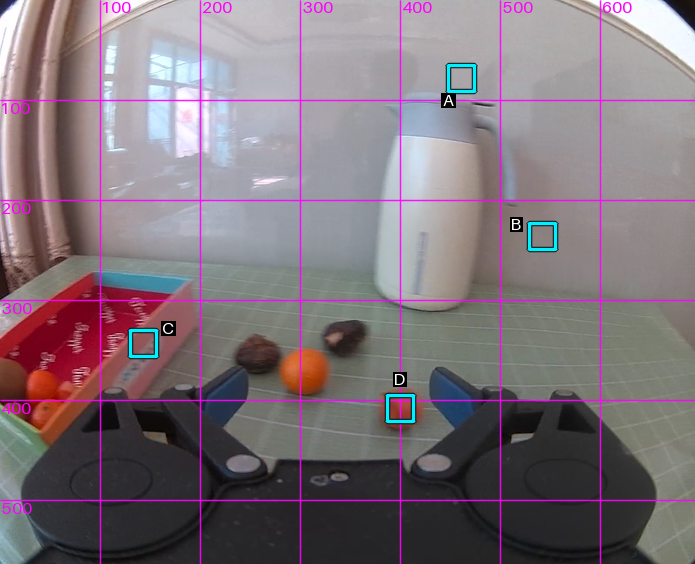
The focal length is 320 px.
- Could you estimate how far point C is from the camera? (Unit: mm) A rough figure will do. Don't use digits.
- two hundred twenty-nine millimetres
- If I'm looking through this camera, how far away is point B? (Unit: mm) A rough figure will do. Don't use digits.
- four hundred twenty-eight millimetres
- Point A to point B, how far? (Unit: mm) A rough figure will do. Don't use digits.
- two hundred sixty-eight millimetres
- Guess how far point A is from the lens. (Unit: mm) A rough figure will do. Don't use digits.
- three hundred fifty-seven millimetres
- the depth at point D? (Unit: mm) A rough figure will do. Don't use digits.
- two hundred six millimetres
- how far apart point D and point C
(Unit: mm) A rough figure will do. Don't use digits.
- two hundred seven millimetres
